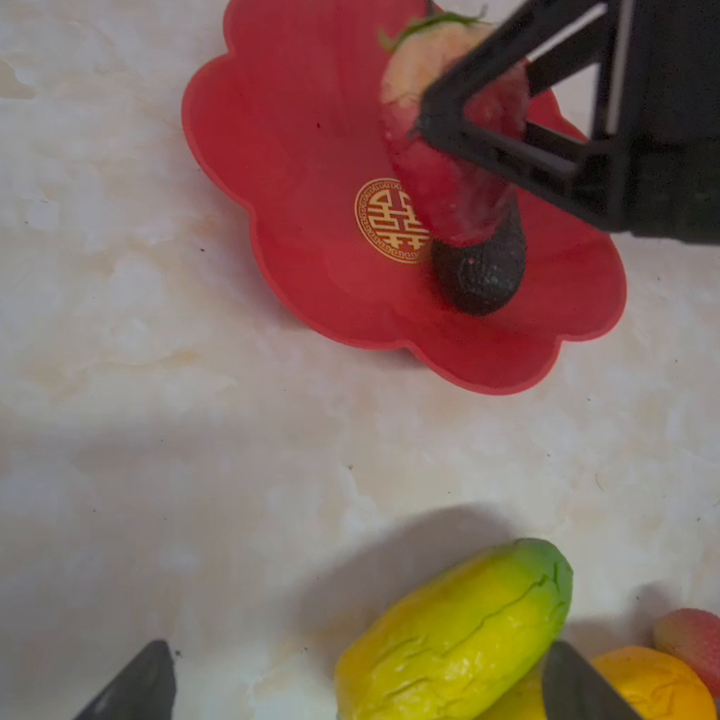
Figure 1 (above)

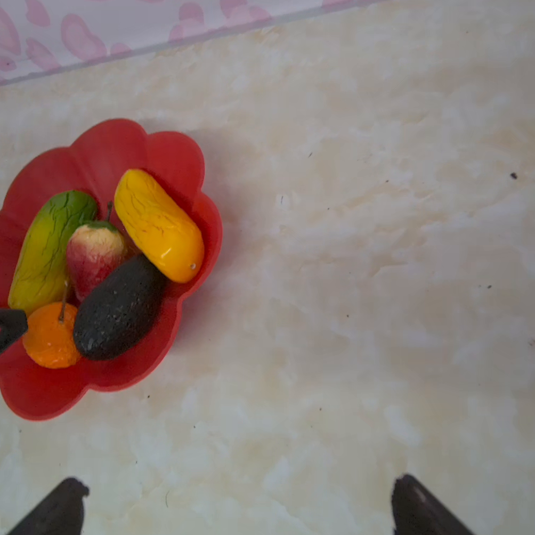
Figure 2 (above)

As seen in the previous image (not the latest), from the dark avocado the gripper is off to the left.
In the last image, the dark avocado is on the left.
